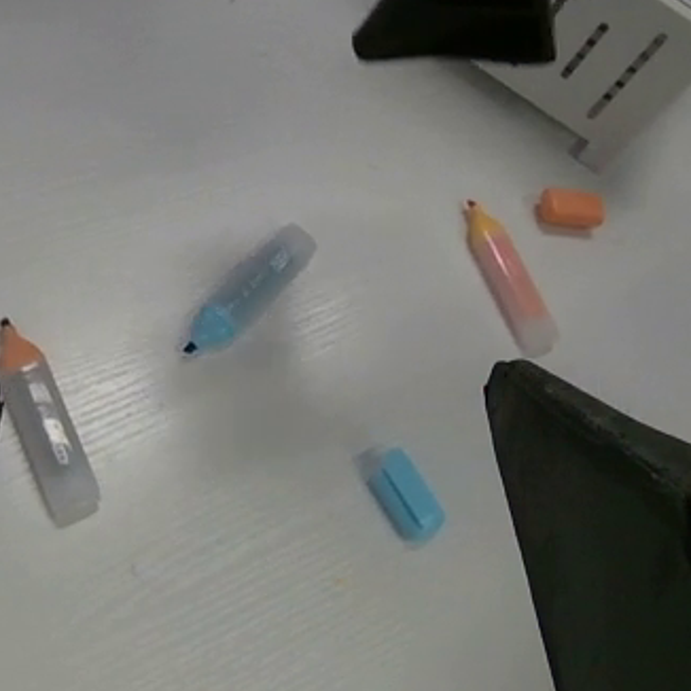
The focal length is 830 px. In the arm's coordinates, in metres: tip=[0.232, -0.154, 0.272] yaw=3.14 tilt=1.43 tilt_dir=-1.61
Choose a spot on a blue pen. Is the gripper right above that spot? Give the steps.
Blue pen: at (259, 278)
Where the gripper would land: (116, 611)
Gap right in the picture: about 0.063 m
Gap up in the picture: about 0.175 m
Picture right, in the arm's axes = (cos(yaw), sin(yaw)) = (cos(3.14), sin(3.14)) = (-1.000, 0.002)
Picture up, in the arm's axes = (-sin(yaw), cos(yaw)) = (-0.002, -1.000)
Move = gap right * picture right + gap up * picture up = 0.063 * (-1.000, 0.002) + 0.175 * (-0.002, -1.000) = (-0.063, -0.175) m
Target = tip + move = (0.232, -0.154) + (-0.063, -0.175) = (0.169, -0.329) m
Distance to move = sqrt((-0.063)^2 + (-0.175)^2) = 0.186 m
Lined up (within 0.02 m)? 0.186 >= 0.02, so no
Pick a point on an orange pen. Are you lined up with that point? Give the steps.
Orange pen: at (505, 272)
Where the gripper would land: (116, 611)
Gap right in the picture: about 0.215 m
Gap up in the picture: about 0.198 m
Picture right, in the arm's axes = (cos(yaw), sin(yaw)) = (cos(3.14), sin(3.14)) = (-1.000, 0.002)
Picture up, in the arm's axes = (-sin(yaw), cos(yaw)) = (-0.002, -1.000)
Move = gap right * picture right + gap up * picture up = 0.215 * (-1.000, 0.002) + 0.198 * (-0.002, -1.000) = (-0.215, -0.198) m
Target = tip + move = (0.232, -0.154) + (-0.215, -0.198) = (0.017, -0.352) m
Distance to move = sqrt((-0.215)^2 + (-0.198)^2) = 0.292 m
Lined up (within 0.02 m)? 0.292 >= 0.02, so no
